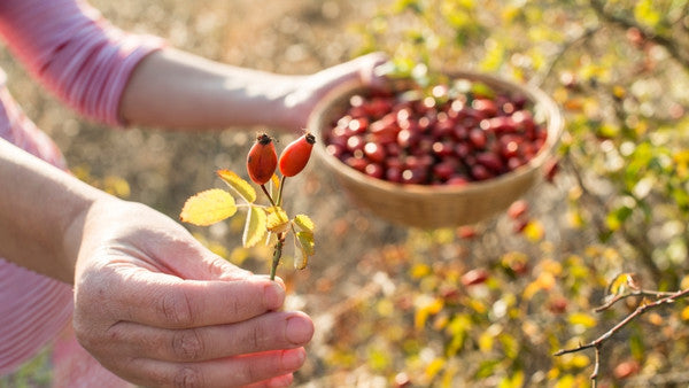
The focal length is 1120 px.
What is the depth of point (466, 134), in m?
1.119
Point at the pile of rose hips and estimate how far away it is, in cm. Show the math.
Pixel: (434, 134)
Endpoints: (324, 137), (544, 132)
Size in the image = √((544 − 324)² + (137 − 132)²) = 220 px
Actual size ≈ 22.0 cm
Depth = focal length × actual size / size in the image = 1120 × 22.0 / 220 = 112.0 cm
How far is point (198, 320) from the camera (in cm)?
68.7
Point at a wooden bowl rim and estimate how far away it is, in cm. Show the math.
Pixel: (446, 191)
Endpoints: (315, 147), (560, 133)
Size in the image = √((560 − 315)² + (147 − 133)²) = 245 px
Actual size ≈ 24.1 cm
Depth = focal length × actual size / size in the image = 1120 × 24.1 / 245 = 110.2 cm
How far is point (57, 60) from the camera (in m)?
1.030
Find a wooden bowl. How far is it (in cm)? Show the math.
Pixel: (439, 196)
Endpoints: (328, 171), (554, 150)
Size in the image = √((554 − 328)² + (171 − 150)²) = 227 px
Actual size ≈ 21.3 cm
Depth = focal length × actual size / size in the image = 1120 × 21.3 / 227 = 105.1 cm
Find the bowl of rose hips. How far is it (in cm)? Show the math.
Pixel: (438, 146)
Endpoints: (316, 150), (557, 141)
Size in the image = √((557 − 316)² + (150 − 141)²) = 241 px
Actual size ≈ 23.8 cm
Depth = focal length × actual size / size in the image = 1120 × 23.8 / 241 = 110.6 cm
